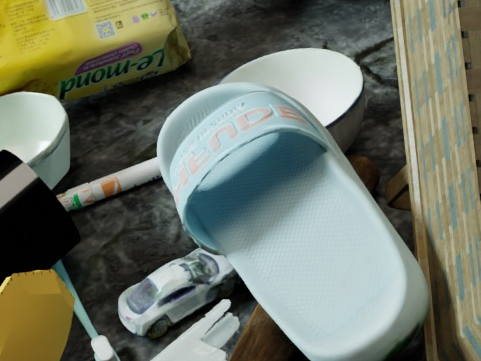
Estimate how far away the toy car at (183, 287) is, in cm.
60.6
